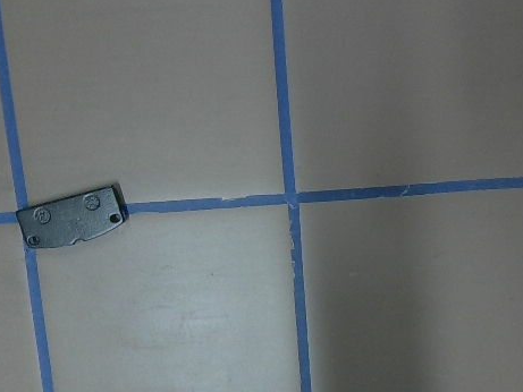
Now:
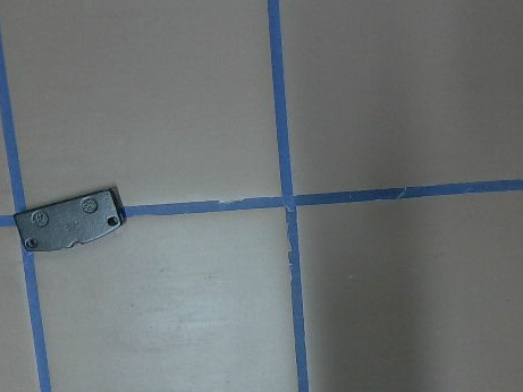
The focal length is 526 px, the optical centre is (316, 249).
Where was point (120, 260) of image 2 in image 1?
[123, 257]
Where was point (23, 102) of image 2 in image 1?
[25, 99]
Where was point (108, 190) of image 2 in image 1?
[110, 187]
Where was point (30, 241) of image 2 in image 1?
[32, 238]
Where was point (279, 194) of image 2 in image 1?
[282, 191]
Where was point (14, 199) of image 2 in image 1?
[16, 196]
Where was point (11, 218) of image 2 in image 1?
[14, 215]
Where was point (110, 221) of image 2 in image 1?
[112, 218]
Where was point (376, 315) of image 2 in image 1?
[378, 313]
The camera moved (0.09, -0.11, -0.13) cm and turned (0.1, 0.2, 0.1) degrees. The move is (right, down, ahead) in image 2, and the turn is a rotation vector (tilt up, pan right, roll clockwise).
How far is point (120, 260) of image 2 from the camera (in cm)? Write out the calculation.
Same point in image 1: (123, 257)
Lens distortion: small
Without the rotation = (123, 257) rotated by (-0.1, -0.2, -0.1) degrees = (121, 258)
Shift in y = 258 - 260 = -2 px, too small to triangulate
Depth by eye ~ 47.9 cm
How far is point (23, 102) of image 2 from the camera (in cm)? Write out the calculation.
Same point in image 1: (25, 99)
Lens distortion: small
Without the rotation = (25, 99) rotated by (-0.1, -0.2, -0.1) degrees = (22, 100)
Shift in y = 100 - 102 = -2 px, too small to triangulate
Depth by eye ~ 45.7 cm
